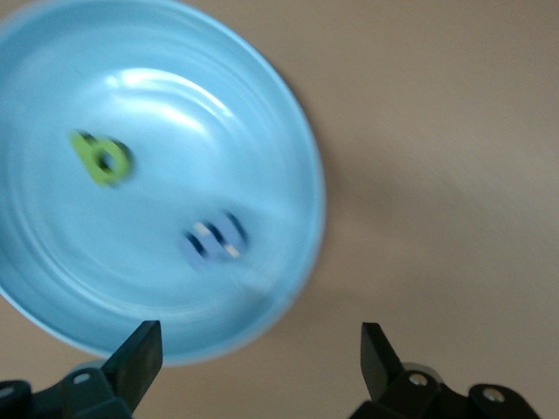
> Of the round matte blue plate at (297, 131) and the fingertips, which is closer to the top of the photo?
The round matte blue plate at (297, 131).
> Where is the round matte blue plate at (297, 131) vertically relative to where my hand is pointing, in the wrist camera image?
Up by 10.3 centimeters.
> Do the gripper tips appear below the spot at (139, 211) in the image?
Yes.
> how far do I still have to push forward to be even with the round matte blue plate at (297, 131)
Around 1.5 centimeters.
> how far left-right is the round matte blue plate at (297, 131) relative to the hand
Right by 1.8 centimeters.
